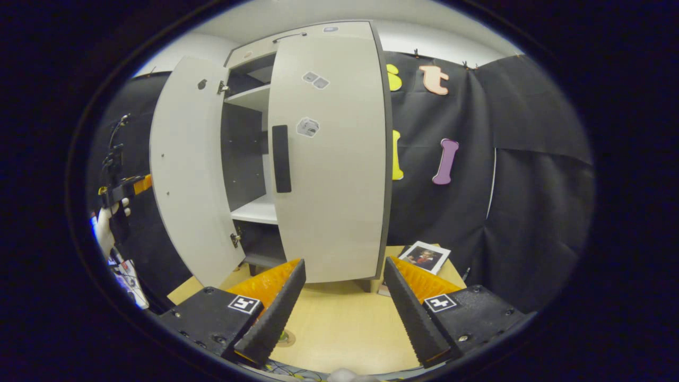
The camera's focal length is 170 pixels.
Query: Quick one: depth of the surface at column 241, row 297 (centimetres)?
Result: The distance between the lens and the surface at column 241, row 297 is 6.3 centimetres.
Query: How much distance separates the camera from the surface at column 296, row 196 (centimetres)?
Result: The estimated depth of the surface at column 296, row 196 from the camera is 34.3 centimetres.
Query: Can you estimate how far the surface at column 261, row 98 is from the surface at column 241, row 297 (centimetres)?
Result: Between the surface at column 241, row 297 and the surface at column 261, row 98, the distance is 61.9 centimetres.
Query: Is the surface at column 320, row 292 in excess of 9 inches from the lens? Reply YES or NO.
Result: YES
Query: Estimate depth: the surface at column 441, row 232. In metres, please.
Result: From the lens, the surface at column 441, row 232 is about 0.897 metres away.
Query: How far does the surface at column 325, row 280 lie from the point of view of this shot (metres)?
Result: The surface at column 325, row 280 sits 0.427 metres from the camera.
